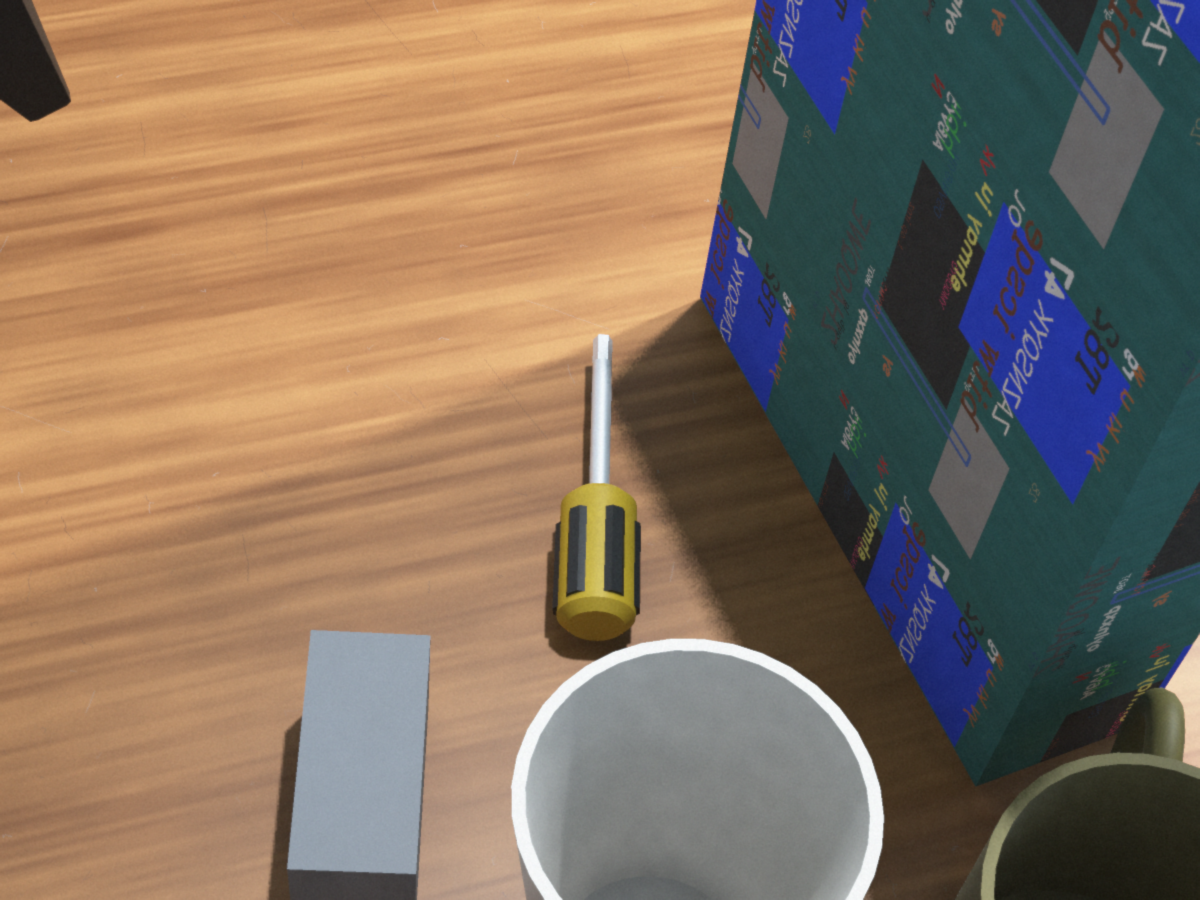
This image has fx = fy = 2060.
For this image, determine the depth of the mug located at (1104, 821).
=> 0.527 meters
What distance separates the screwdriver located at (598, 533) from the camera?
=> 0.595 meters
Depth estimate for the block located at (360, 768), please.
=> 0.528 meters
